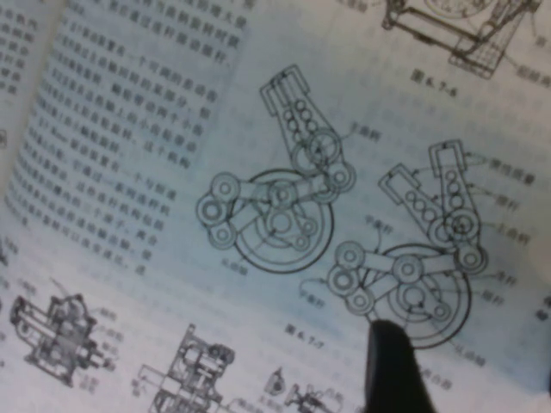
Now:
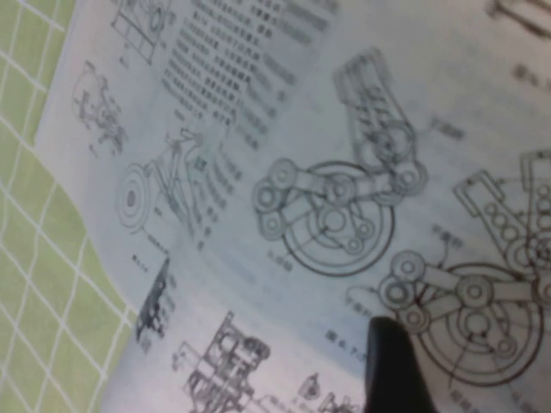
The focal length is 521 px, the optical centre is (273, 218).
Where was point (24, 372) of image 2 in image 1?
out of view
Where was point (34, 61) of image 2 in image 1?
out of view
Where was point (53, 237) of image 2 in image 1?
out of view
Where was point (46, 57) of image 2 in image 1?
out of view
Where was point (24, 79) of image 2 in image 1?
out of view
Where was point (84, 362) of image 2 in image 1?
out of view
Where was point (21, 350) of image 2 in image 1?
out of view
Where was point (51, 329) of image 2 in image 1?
out of view
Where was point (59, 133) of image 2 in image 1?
out of view
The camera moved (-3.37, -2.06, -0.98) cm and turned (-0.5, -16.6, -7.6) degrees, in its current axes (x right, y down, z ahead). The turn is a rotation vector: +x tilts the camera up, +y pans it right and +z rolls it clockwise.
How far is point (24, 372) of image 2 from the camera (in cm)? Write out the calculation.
Same point in image 1: out of view, so can't triangulate
Depth: about 35.6 cm
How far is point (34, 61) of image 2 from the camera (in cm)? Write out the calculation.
Same point in image 1: out of view, so can't triangulate
Depth: about 34.5 cm
